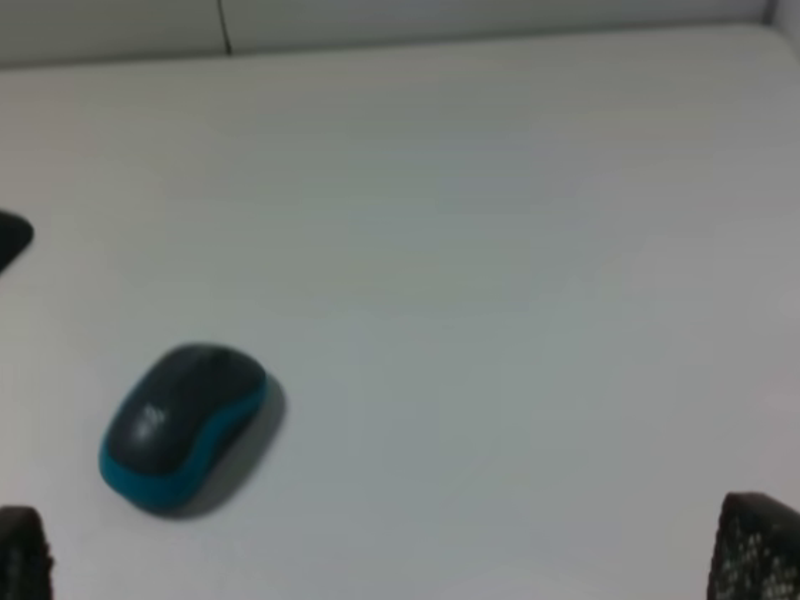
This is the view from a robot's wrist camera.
Q: Which direction, right or left, would you tug the mouse to get it nearer the middle of the image?
A: right
Q: If you pull the mouse toward the centre of the photo, on which side of it are you, right or left?
A: right
